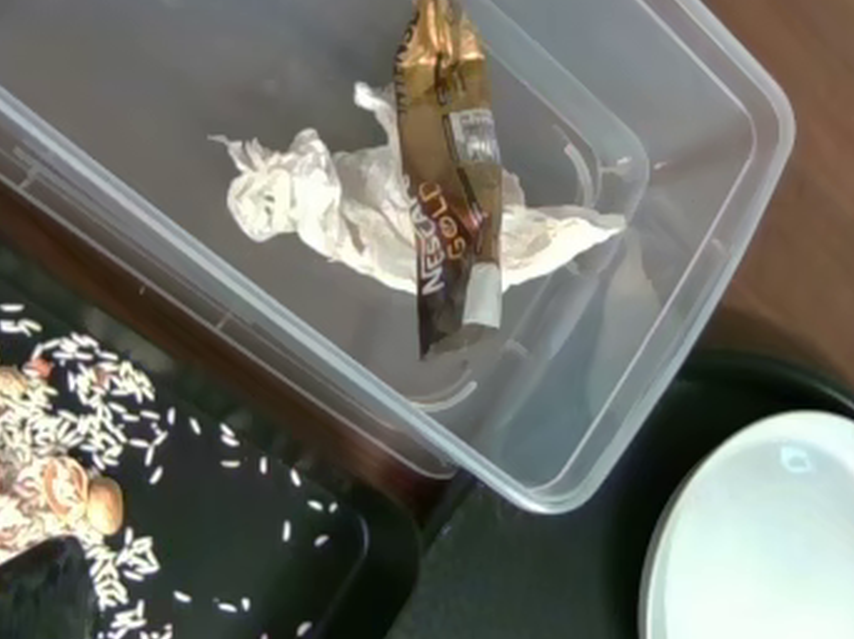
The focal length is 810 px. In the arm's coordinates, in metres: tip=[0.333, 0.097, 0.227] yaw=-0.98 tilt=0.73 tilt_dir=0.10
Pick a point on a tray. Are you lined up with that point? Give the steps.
Tray: pixel (278, 537)
Where the gripper would land, going straight down: (251, 476)
Gap right in the picture ≈ 0.012 m
Gap up in the picture ≈ -0.024 m
Picture right, in the arm's axes = (cos(yaw), sin(yaw)) = (cos(-0.98), sin(-0.98)) = (0.557, -0.830)
Picture up, in the arm's axes = (-sin(yaw), cos(yaw)) = (0.830, 0.557)
Move = gap right × picture right + gap up × picture up = 0.012 × (0.557, -0.830) + (-0.024) × (0.830, 0.557) = (-0.013, -0.023) m
Target = tip + move = (0.333, 0.097) + (-0.013, -0.023) = (0.320, 0.074) m
Length of the move = √((-0.013)² + (-0.023)²) = 0.026 m
Lined up (within 0.02 m)? 0.026 ≥ 0.02, so no
